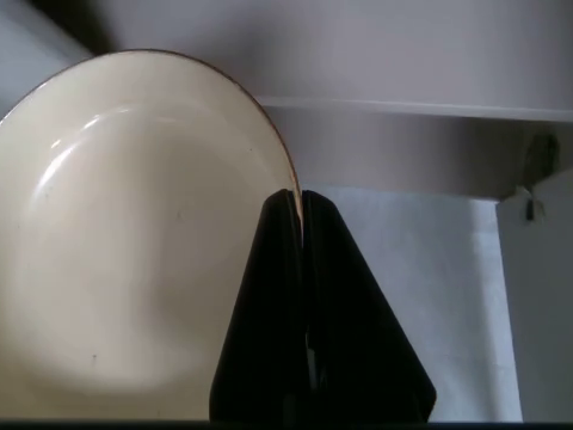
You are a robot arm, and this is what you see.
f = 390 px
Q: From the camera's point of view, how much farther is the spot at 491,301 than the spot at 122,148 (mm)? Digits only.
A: 475
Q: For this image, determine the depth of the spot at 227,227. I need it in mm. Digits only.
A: 161
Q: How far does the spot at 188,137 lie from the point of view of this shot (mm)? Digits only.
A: 166
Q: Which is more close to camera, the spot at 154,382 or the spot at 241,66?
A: spot at 154,382
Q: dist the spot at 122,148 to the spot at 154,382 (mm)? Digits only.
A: 101
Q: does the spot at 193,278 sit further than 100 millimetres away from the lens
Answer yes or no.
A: Yes.
